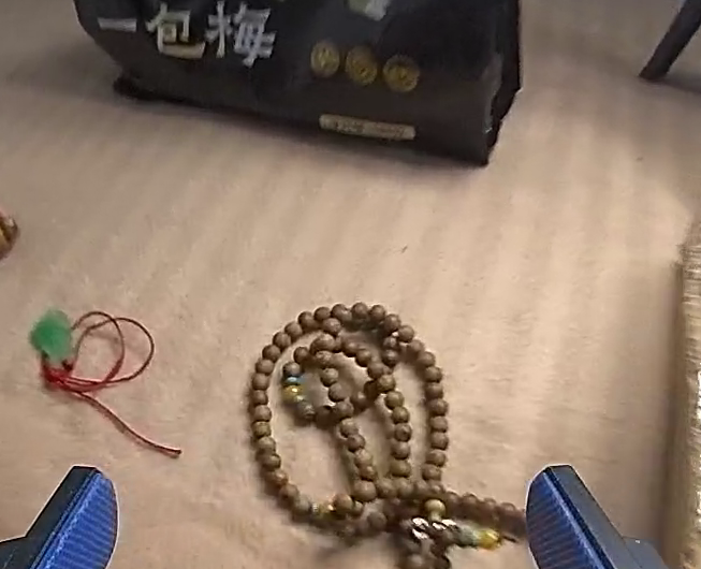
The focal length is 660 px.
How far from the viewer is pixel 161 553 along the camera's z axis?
20.3cm

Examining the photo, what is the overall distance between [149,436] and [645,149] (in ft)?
0.853

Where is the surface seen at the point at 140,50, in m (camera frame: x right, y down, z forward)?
(-0.113, -0.128, 0.331)

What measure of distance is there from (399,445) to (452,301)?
2.68 inches

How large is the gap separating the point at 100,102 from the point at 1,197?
8.5 centimetres

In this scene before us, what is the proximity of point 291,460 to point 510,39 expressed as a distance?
20.8cm

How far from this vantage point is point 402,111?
28.7 cm

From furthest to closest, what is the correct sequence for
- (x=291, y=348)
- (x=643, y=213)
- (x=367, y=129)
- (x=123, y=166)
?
(x=123, y=166) > (x=367, y=129) > (x=643, y=213) > (x=291, y=348)

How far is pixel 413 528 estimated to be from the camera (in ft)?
0.629

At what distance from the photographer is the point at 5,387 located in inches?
9.85

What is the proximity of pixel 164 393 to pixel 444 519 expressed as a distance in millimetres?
114

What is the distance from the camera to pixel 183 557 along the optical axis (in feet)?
0.659

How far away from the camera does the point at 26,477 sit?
0.734 ft

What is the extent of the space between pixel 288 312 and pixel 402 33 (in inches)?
4.94

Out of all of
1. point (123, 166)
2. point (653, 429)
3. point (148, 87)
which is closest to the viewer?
point (653, 429)

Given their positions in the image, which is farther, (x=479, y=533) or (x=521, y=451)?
(x=521, y=451)

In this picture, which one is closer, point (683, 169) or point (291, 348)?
point (291, 348)

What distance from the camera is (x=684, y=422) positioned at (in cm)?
17.2

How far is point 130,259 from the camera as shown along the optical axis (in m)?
0.286

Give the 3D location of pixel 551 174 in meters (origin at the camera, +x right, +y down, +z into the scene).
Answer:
(0.093, -0.051, 0.293)

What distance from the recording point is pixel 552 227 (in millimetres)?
273

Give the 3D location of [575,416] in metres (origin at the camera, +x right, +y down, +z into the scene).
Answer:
(0.079, 0.045, 0.219)

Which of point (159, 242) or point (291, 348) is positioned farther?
point (159, 242)
